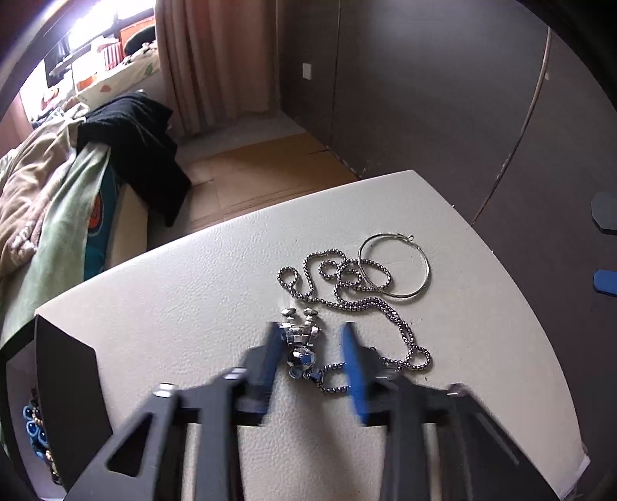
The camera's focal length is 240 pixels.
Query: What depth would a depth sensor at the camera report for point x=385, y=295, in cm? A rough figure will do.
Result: 14
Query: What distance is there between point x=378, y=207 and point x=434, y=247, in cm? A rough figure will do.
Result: 5
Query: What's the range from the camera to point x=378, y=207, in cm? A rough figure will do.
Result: 18
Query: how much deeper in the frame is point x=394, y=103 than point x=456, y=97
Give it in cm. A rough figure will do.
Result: 18
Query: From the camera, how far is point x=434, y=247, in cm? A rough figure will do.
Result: 16
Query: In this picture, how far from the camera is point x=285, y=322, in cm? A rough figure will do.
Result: 13
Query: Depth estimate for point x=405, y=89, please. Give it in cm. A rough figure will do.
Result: 48
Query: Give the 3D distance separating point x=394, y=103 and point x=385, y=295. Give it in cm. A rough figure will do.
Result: 68
